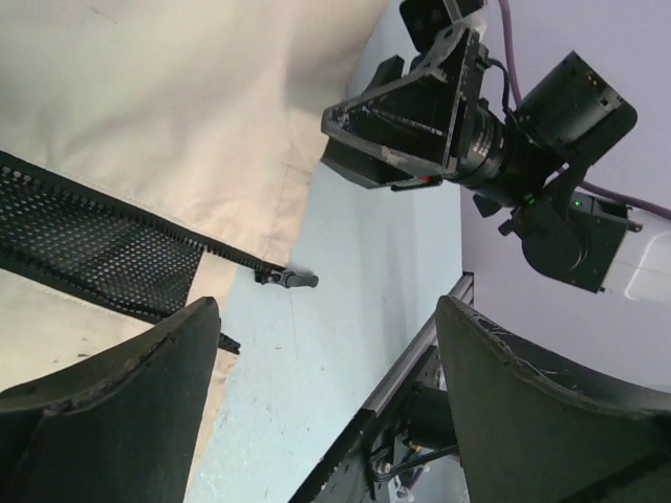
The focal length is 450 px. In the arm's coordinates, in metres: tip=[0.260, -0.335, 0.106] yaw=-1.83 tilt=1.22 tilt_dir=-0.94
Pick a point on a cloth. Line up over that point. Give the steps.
Cloth: pixel (158, 96)
Going straight down, the gripper lands at: (136, 285)
Error right in the picture ≈ 0.006 m
Error up in the picture ≈ 0.081 m
Picture right, in the arm's axes = (cos(yaw), sin(yaw)) = (cos(-1.83), sin(-1.83)) = (-0.256, -0.967)
Picture up, in the arm's axes = (-sin(yaw), cos(yaw)) = (0.967, -0.256)
Move = error right × picture right + error up × picture up = 0.006 × (-0.256, -0.967) + 0.081 × (0.967, -0.256) = (0.077, -0.027) m
New position = tip + move = (0.260, -0.335) + (0.077, -0.027) = (0.337, -0.362) m
Distance to move = √(0.077² + (-0.027)²) = 0.082 m
Already lined up (within 0.02 m)? 0.082 ≥ 0.02, so no
